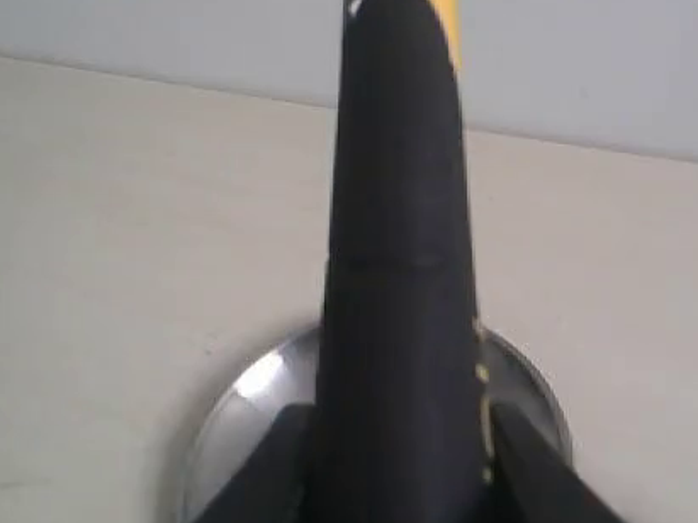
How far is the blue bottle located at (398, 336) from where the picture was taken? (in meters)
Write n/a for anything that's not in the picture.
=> n/a
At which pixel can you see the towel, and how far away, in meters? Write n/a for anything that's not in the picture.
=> n/a
